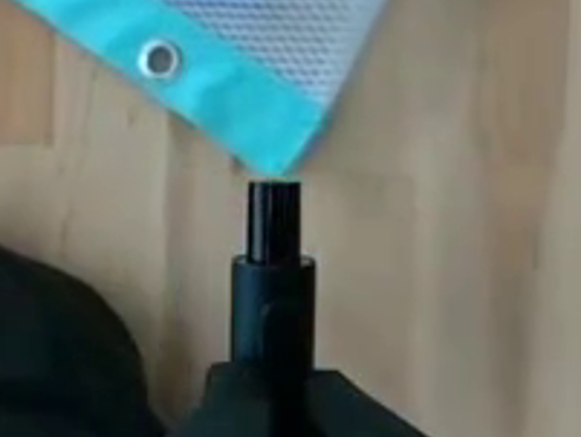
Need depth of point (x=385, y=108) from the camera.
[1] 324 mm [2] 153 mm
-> 1
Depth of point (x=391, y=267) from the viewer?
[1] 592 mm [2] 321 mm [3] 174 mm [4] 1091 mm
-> 2
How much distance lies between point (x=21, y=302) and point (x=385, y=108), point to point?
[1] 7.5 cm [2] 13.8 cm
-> 2
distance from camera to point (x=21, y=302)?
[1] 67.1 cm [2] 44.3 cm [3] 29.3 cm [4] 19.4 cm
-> 3
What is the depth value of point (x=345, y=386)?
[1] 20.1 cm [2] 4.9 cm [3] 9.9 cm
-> 3
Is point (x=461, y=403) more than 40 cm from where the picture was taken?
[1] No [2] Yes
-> 1
